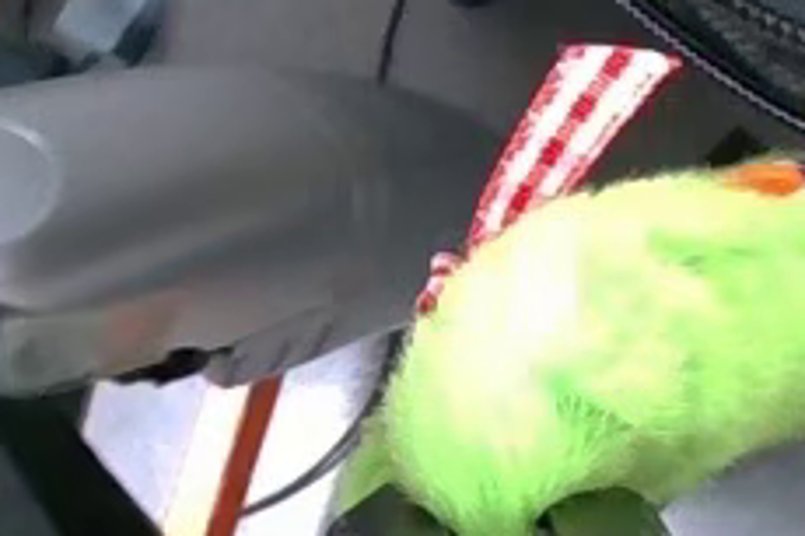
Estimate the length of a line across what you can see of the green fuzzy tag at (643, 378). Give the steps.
True span ≈ 2.1 cm
Opposite edges: (543, 203), (702, 480)
Span in the image = √((702 − 543)² + (480 − 203)²) = 319 px
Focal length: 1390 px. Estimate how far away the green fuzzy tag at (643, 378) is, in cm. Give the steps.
Depth = focal length × true span / span in the image = 1390 × 2.1 / 319 = 9.2 cm
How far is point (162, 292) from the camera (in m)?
0.382
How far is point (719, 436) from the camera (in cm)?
8.8
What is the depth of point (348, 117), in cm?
43.4
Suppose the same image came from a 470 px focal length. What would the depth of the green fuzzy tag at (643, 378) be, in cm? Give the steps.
Depth = focal length × true span / span in the image = 470 × 2.1 / 319 = 3.1 cm
